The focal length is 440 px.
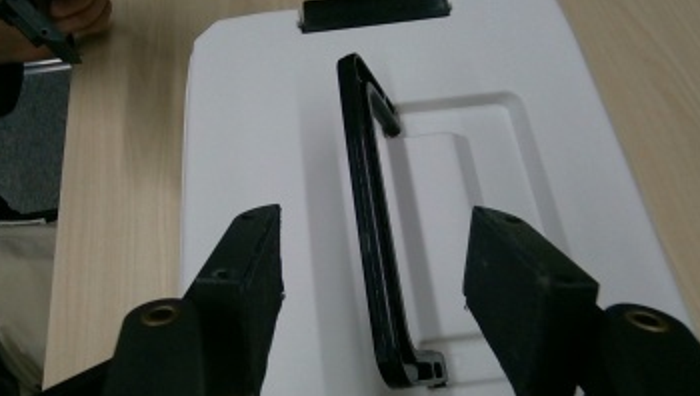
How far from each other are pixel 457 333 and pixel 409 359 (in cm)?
4.1

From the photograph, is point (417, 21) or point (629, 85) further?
point (629, 85)

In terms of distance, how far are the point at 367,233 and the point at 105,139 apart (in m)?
0.314

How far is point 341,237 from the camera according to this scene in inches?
6.35

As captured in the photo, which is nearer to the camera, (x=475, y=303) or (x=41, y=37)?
(x=475, y=303)

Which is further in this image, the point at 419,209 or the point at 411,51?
the point at 411,51

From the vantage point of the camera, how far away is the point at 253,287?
0.074 m

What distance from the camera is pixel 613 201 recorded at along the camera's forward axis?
16.8 centimetres

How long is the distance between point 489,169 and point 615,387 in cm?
12.5

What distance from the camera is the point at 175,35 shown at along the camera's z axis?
1.304ft

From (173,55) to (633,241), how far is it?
1.235 ft

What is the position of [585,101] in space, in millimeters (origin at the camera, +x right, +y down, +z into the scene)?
(98, -40, 185)

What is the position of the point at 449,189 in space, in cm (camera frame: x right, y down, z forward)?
(3.8, -0.3, 17.2)

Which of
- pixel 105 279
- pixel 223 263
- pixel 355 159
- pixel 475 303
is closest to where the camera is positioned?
pixel 223 263

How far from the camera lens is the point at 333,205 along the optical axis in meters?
0.166

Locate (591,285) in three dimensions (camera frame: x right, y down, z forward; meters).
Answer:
(0.037, 0.014, 0.069)

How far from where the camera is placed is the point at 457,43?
0.197 meters

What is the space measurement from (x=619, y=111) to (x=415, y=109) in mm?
251

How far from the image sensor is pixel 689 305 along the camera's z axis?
0.292 m

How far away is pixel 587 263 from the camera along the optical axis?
0.159 metres

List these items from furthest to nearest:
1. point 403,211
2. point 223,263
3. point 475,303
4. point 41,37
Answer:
point 41,37
point 403,211
point 475,303
point 223,263

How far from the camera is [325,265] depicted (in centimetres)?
15.7

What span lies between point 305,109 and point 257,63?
33 mm
